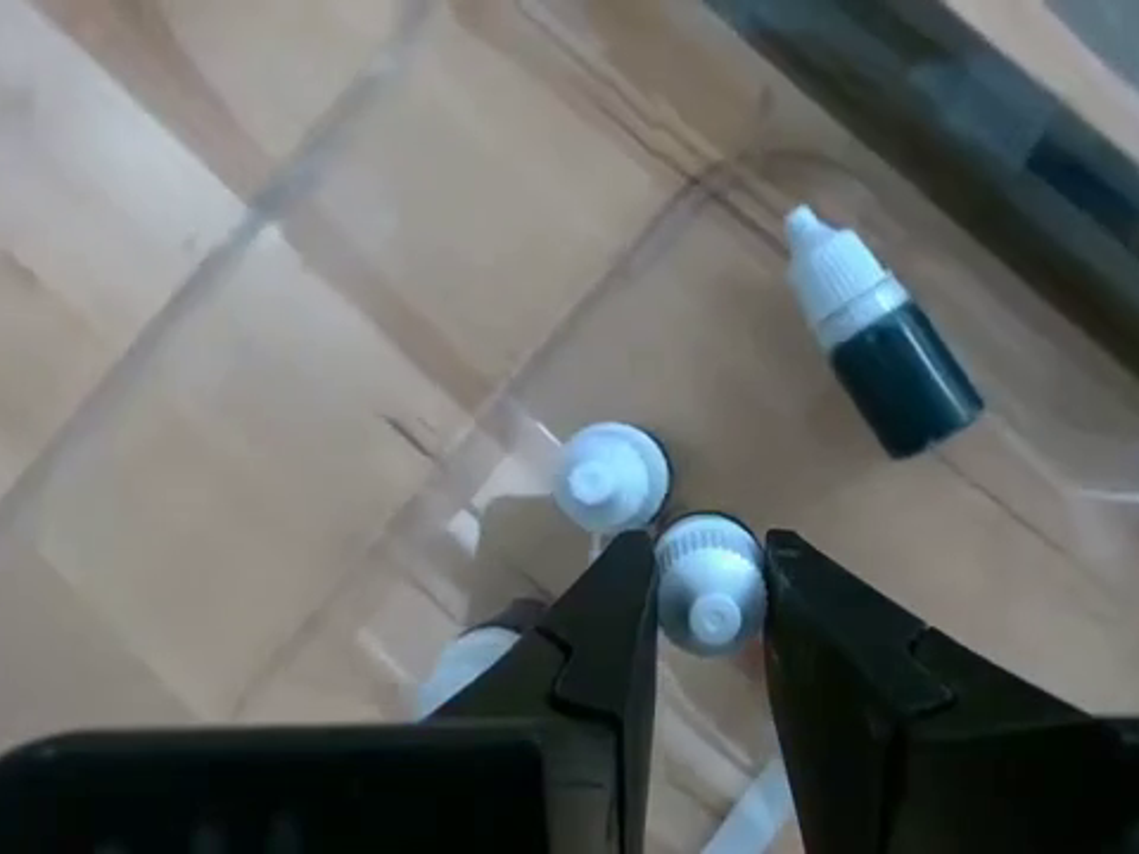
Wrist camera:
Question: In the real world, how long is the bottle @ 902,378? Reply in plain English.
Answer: The overall length of the bottle @ 902,378 works out to 1.9 inches.

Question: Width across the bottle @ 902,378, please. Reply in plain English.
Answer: The true width of the bottle @ 902,378 is 0.7 inches.

